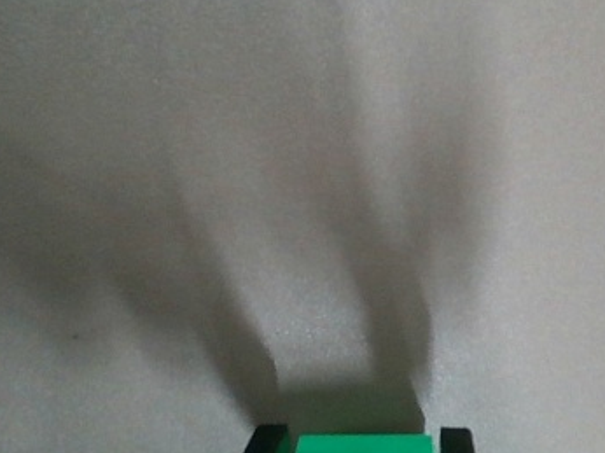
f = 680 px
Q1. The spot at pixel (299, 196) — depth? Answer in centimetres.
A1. Close to 14.6cm.

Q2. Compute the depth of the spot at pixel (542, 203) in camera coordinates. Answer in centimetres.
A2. Approximately 14.6cm.

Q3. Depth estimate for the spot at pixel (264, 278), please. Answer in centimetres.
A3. About 15.2cm.

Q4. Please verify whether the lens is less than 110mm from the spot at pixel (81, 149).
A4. no

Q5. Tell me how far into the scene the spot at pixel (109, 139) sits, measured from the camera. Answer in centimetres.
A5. That's 14.6cm.

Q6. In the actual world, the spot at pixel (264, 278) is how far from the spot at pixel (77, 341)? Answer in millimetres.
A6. My estimate is 43mm.

